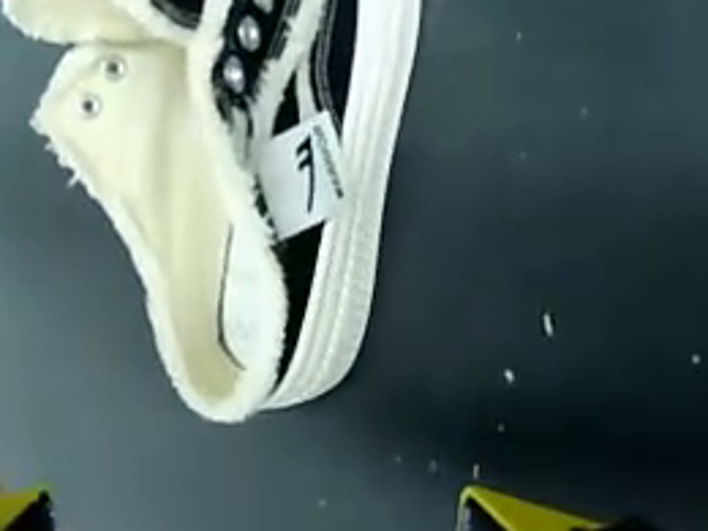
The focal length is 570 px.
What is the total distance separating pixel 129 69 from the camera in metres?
0.206

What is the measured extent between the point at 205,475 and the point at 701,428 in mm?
230

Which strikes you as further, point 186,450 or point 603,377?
point 186,450

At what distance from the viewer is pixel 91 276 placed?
333mm

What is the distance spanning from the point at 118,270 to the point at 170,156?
0.398 ft

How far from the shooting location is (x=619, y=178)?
0.599 ft

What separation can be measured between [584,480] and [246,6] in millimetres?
195

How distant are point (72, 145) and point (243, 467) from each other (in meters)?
0.168

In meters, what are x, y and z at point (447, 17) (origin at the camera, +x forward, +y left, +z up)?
(0.217, -0.042, 0.100)

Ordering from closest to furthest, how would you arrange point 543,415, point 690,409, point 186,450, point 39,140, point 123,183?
point 690,409 < point 543,415 < point 123,183 < point 186,450 < point 39,140

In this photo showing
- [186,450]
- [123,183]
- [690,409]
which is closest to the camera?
[690,409]

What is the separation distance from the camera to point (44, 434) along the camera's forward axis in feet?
1.181

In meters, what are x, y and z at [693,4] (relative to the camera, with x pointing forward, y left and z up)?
(0.166, -0.128, 0.093)

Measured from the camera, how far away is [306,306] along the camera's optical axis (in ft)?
0.692

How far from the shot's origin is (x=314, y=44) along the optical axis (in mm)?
195

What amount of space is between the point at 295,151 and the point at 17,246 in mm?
317

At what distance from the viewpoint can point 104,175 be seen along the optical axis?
0.681ft

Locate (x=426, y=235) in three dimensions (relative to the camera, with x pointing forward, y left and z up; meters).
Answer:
(0.221, -0.028, 0.011)

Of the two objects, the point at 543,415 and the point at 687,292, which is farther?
the point at 543,415

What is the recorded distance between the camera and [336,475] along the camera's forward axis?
234 mm

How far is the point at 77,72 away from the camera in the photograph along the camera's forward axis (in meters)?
0.191

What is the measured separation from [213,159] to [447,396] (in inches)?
4.81

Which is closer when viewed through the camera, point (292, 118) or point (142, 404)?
point (292, 118)
